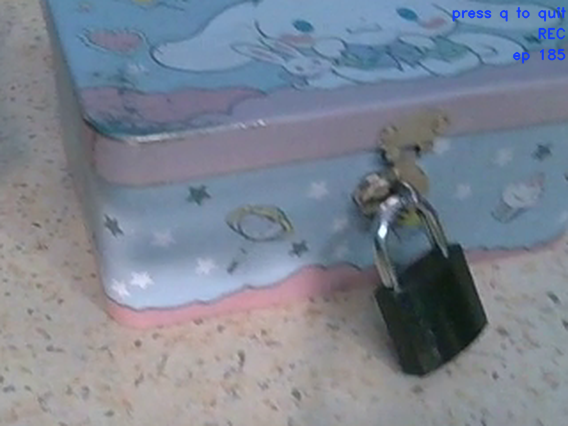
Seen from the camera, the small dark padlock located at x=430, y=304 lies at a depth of 8 inches.
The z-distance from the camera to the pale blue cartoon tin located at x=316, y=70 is 8 inches.
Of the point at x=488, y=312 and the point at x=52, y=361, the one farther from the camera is the point at x=488, y=312.
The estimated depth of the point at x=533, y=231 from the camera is 10 inches.
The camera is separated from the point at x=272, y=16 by 9 inches.
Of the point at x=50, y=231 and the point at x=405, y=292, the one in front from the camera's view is the point at x=405, y=292.
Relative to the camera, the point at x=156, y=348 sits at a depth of 8 inches.
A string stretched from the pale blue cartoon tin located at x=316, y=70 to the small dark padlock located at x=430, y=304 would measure 3 inches.
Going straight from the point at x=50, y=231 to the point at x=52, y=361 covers 2 inches.
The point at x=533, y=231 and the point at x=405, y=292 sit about 3 inches from each other.
